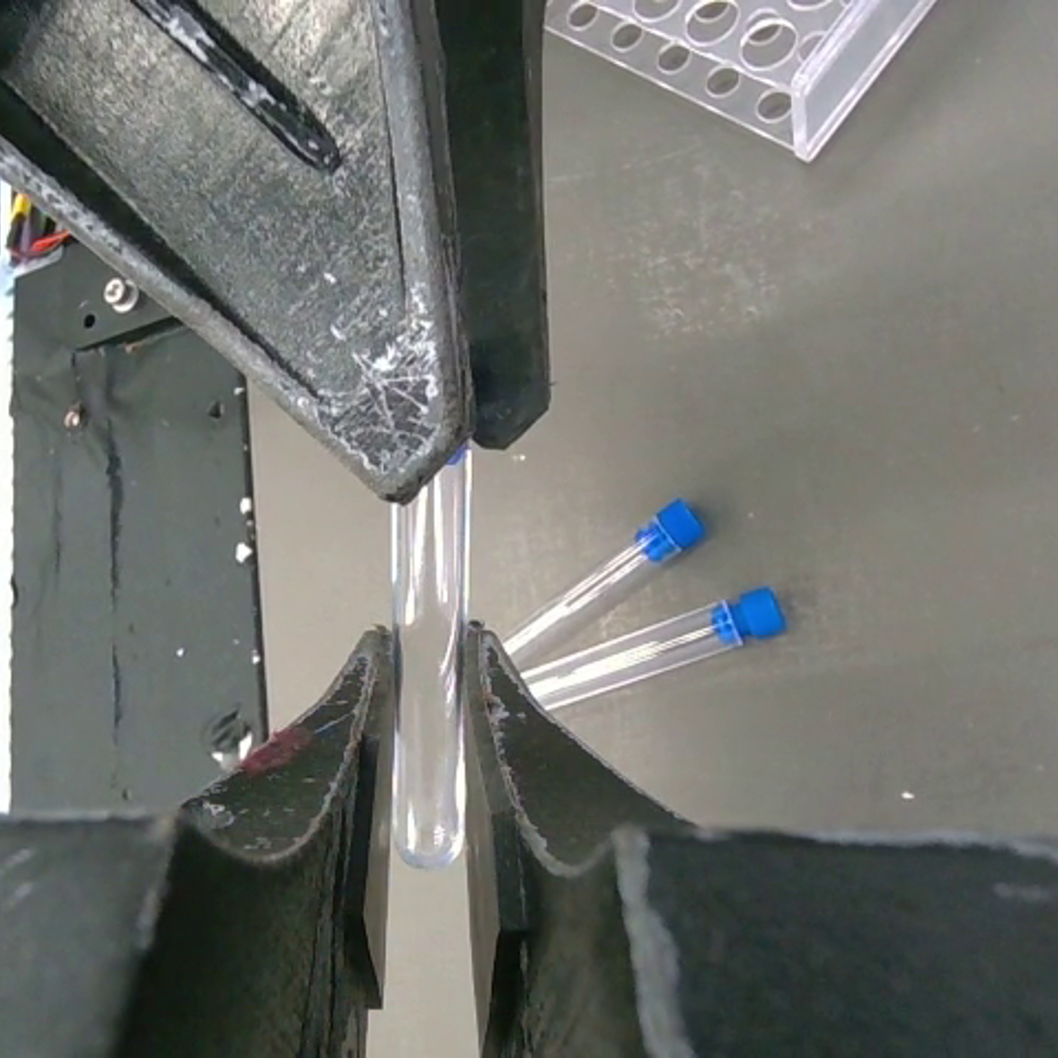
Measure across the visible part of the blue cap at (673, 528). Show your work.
Actual size ~ 1.7 cm
Endpoints: (642, 544), (697, 516)
Size in the image = sqrt((697 - 642)**2 + (544 - 516)**2) = 62 px
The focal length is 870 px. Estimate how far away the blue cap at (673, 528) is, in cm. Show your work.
Distance from the camera = focal length * actual size / size in the image = 870 * 1.7 / 62 = 23.9 cm
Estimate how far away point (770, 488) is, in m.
0.242
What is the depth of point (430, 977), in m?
0.258
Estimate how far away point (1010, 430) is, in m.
0.220
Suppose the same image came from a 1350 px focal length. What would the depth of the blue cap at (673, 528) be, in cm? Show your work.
Distance from the camera = focal length * actual size / size in the image = 1350 * 1.7 / 62 = 37.0 cm
